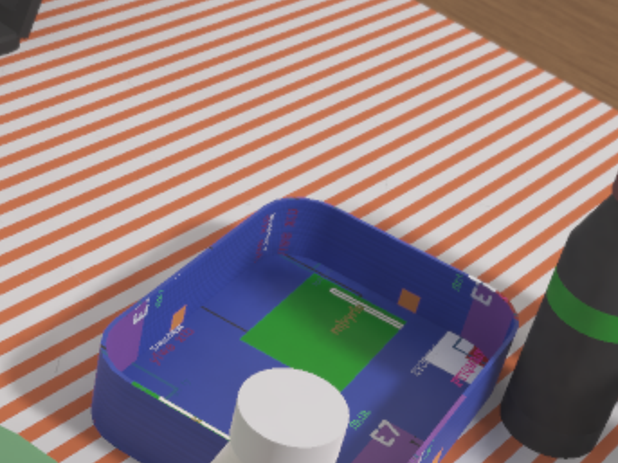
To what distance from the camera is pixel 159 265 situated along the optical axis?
0.623 metres

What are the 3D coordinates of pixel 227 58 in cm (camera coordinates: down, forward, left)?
(-10.5, 80.3, 4.9)

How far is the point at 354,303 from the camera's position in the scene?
625 mm

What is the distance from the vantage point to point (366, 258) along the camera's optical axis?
630 mm

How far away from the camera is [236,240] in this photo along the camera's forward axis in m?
0.601

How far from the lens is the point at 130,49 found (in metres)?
0.786

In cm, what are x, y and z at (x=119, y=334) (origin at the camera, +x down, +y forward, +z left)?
(4.2, 53.5, 7.7)

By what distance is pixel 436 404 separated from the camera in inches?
22.76

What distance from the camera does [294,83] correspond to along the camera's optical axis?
2.610 ft

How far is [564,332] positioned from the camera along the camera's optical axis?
537 mm

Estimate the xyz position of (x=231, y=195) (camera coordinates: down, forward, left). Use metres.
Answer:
(-0.019, 0.684, 0.040)

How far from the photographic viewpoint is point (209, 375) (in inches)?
22.16
